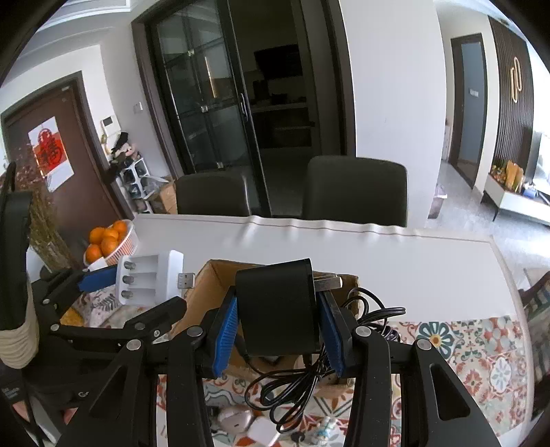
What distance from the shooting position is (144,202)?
1797mm

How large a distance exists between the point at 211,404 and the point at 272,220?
52.3 cm

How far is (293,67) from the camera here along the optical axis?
238.0cm

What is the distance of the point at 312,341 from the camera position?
3.90 inches

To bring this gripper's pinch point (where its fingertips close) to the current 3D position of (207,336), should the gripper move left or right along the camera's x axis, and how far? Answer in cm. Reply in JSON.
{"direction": "left", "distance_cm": 2.9}

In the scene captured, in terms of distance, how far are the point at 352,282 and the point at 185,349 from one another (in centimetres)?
24.8

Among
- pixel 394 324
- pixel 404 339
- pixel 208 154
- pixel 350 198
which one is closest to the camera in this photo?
pixel 404 339

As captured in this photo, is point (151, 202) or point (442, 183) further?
point (442, 183)

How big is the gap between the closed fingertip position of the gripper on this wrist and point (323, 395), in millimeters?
251

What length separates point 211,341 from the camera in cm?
7.0

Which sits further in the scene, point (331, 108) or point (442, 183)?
point (442, 183)

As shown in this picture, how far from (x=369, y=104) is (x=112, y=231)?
4.644ft

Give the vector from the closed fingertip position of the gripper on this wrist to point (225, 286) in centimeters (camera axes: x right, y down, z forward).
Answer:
(-9.7, 5.4, 24.4)

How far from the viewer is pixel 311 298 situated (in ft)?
0.331

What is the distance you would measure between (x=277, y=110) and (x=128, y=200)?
2.492m

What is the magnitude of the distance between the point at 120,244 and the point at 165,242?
0.170 meters

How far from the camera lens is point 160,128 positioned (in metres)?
1.463

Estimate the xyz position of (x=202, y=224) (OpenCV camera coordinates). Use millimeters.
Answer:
(-262, -42, 709)

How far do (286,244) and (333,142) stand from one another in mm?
1179

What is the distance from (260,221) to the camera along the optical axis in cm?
66.2

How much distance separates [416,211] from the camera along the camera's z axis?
1.340 m

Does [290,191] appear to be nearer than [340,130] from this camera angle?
No

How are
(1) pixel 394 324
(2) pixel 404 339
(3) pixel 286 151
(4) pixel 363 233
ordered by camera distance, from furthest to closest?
1. (3) pixel 286 151
2. (4) pixel 363 233
3. (1) pixel 394 324
4. (2) pixel 404 339

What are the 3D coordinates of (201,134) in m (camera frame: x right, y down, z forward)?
(-0.649, -0.864, 1.562)

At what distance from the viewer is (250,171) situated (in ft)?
5.618

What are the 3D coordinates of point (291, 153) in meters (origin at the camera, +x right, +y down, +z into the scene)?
(0.214, -1.297, 3.137)

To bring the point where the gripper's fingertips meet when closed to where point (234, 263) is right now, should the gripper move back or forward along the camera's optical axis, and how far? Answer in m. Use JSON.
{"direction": "forward", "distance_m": 0.198}
